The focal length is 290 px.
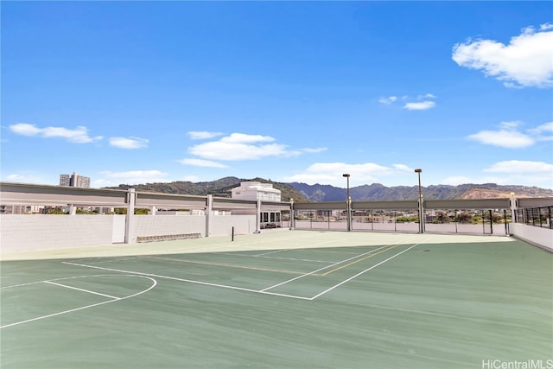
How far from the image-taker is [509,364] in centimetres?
627

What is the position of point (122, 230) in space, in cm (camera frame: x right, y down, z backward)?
(-1797, 534, -3412)

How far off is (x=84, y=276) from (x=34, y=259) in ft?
32.6

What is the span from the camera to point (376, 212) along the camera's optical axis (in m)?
56.8

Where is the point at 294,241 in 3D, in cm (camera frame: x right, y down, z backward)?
(217, 699, -3591)

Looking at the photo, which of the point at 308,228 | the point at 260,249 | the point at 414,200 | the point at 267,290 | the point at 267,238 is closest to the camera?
the point at 267,290

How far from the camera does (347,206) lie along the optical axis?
178ft

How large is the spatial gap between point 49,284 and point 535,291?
21.1 meters

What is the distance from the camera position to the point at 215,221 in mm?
45094

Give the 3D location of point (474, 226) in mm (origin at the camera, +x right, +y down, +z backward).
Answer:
(33618, 7178, -49656)

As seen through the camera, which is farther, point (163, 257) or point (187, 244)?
point (187, 244)

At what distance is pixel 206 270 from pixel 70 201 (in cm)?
2080

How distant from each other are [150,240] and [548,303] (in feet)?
115

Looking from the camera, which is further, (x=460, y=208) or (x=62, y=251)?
(x=460, y=208)

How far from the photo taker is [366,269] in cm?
1750

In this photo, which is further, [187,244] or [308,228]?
[308,228]

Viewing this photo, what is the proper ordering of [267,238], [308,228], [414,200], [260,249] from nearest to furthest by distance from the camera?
1. [260,249]
2. [267,238]
3. [414,200]
4. [308,228]

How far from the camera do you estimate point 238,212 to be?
229ft

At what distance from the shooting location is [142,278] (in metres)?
14.7

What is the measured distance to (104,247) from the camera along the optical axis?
29750 millimetres

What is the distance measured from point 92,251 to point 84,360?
23163 mm

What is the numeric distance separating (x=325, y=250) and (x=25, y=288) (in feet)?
69.2

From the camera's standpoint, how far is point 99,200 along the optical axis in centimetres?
3122
